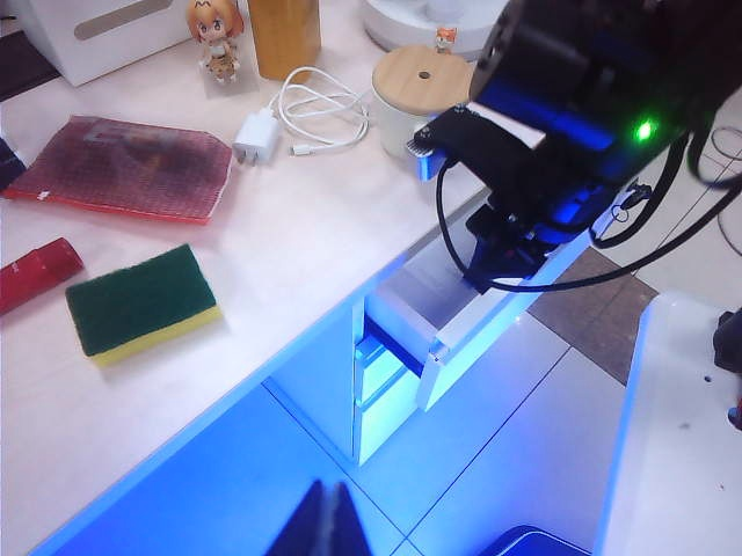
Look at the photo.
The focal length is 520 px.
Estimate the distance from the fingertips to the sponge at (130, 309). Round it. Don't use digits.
thirty-eight centimetres
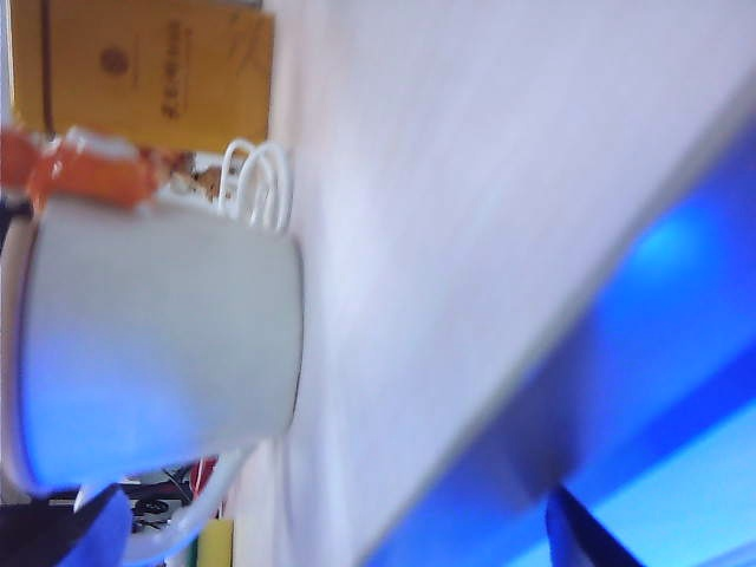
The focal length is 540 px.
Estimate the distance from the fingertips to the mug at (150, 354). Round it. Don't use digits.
eight centimetres
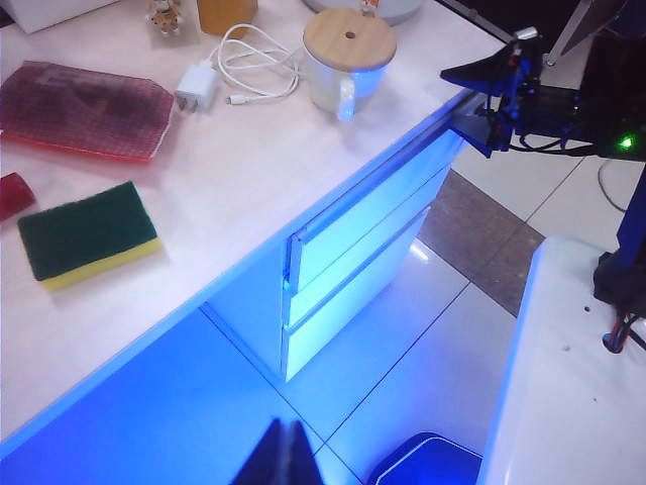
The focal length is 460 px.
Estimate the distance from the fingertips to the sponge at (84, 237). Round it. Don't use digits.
thirty-seven centimetres
